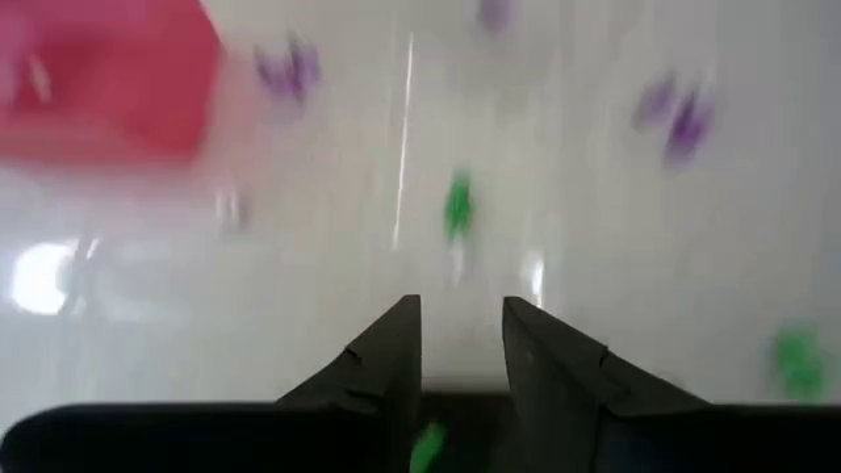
**Question:** The pink bin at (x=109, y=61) sideways from the fingers: how far? [millimeters] Roughly is fine. Write numbers in words.
**Answer:** Left by two hundred forty-eight millimetres

**Question:** Which vertical way does the arm shift, in its camera's picture, to aim straight at the pink bin?
**Answer:** Up

**Question:** Along the approach axis only, how far from the fingertips to the pink bin? [millimeters] Roughly is fine. Write numbers in words.
**Answer:** Two hundred forty-seven millimetres

